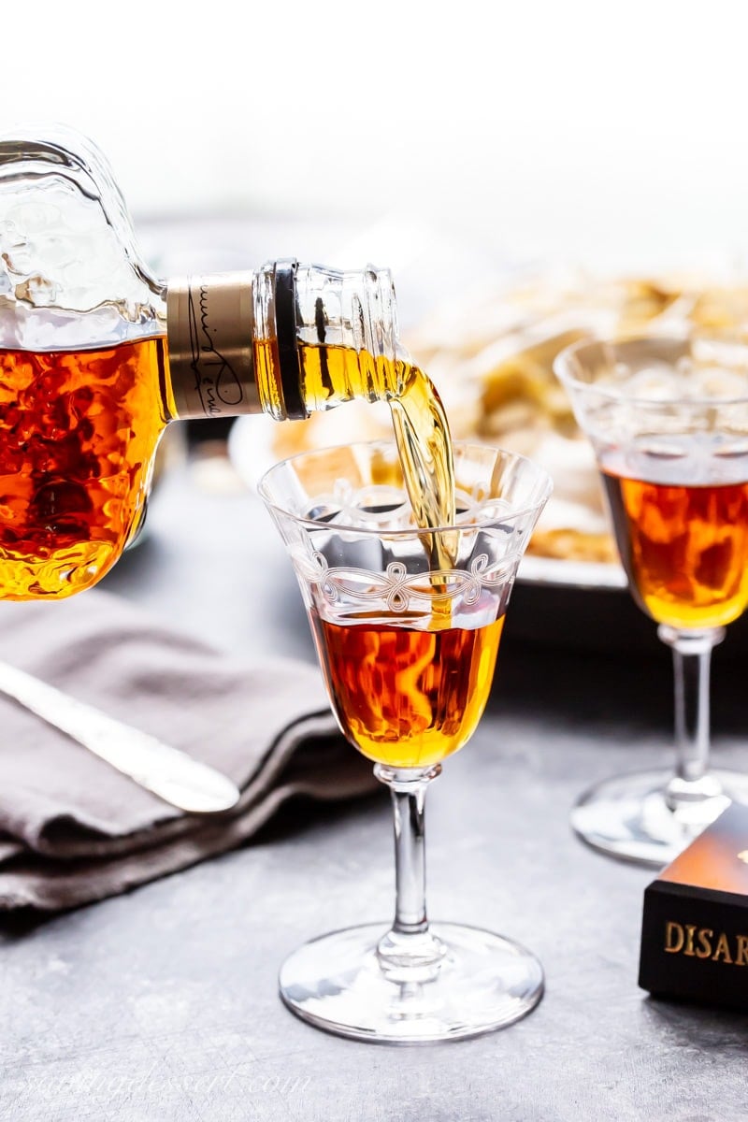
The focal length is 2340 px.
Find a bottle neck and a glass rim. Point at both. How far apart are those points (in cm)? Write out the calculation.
Bottle neck: pixel (280, 341), depth ≈ 50.4 cm
Glass rim: pixel (409, 528), depth ≈ 54.4 cm
Difference in the image plane ≈ 4.9 cm
Depth difference = 54.4 − 50.4 = 4.0 cm
Total distance = √(difference in the image plane² + depth difference²) = √(4.9² + 4.0²) = 6.3 cm
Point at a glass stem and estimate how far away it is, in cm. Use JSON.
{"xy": [409, 881], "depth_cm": 56.0}
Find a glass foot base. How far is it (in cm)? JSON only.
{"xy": [411, 1006], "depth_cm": 55.2}
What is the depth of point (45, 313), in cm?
51.5
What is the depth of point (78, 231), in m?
0.518
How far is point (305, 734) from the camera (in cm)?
64.1
